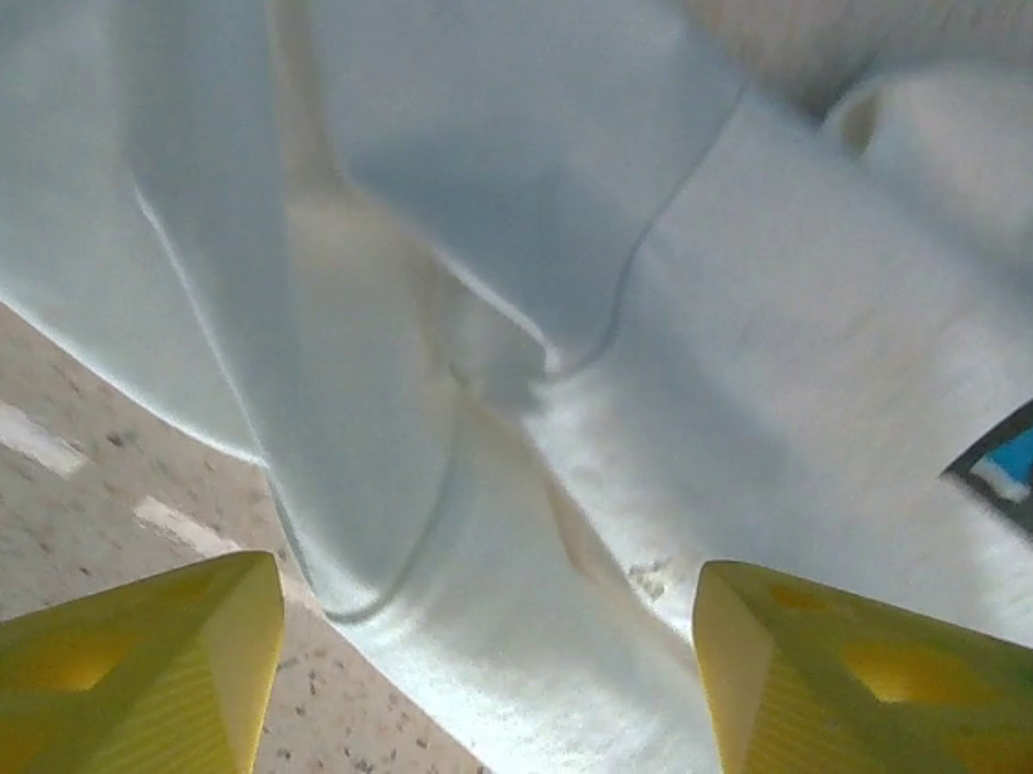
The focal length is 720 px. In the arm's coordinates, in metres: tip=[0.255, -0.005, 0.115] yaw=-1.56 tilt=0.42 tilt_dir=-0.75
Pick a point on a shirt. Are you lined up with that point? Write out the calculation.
Shirt: pixel (496, 353)
Going straight down, the gripper lands at: (376, 400)
Error right in the picture: about 0.028 m
Error up in the picture: about 0.014 m
Picture right, in the arm's axes = (cos(yaw), sin(yaw)) = (cos(-1.56), sin(-1.56)) = (0.011, -1.000)
Picture up, in the arm's axes = (-sin(yaw), cos(yaw)) = (1.000, 0.011)
Move = error right * picture right + error up * picture up = 0.028 * (0.011, -1.000) + 0.014 * (1.000, 0.011) = (0.014, -0.028) m
Target = tip + move = (0.255, -0.005) + (0.014, -0.028) = (0.269, -0.033) m
Distance to move = sqrt(0.014^2 + (-0.028)^2) = 0.031 m
Lined up (within 0.02 m)? 0.031 >= 0.02, so no
